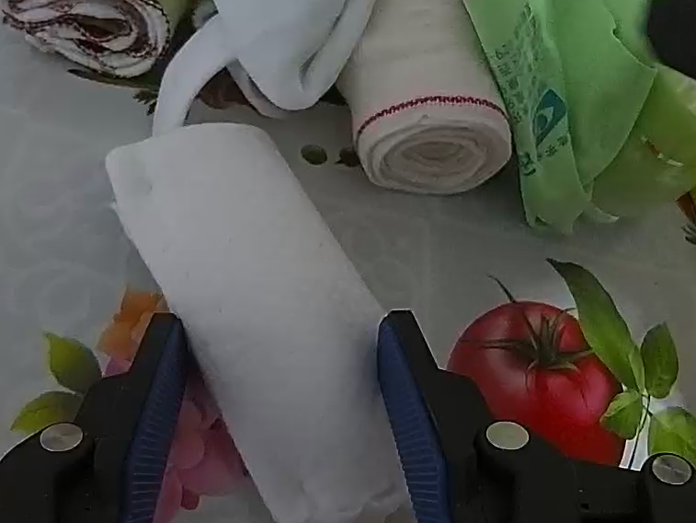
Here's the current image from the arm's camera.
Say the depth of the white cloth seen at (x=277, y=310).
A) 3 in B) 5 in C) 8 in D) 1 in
B)
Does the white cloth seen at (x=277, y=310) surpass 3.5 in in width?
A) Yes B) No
B)
